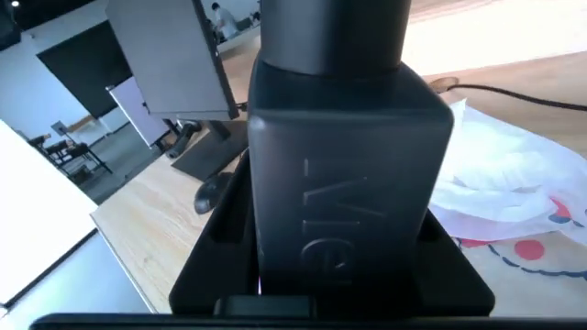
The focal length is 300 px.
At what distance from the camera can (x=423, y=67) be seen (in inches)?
17.93

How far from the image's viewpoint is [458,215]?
0.853ft

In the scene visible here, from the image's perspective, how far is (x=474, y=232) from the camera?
0.798ft

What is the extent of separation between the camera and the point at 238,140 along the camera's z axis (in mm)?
593

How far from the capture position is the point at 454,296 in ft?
0.220

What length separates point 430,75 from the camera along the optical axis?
460 millimetres

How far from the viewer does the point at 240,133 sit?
618mm

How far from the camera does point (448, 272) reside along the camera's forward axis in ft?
0.236

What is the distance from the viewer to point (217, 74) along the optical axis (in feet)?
1.367
